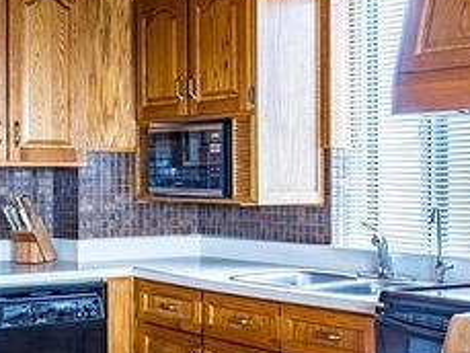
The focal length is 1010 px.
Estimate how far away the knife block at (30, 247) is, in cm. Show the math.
Endpoints: (11, 248), (54, 248)
True size ~ 19.2 cm
Apparent size = 54 - 11 = 43 px
Distance = focal length * true size / apparent size = 1010 * 19.2 / 43 = 451.0 cm
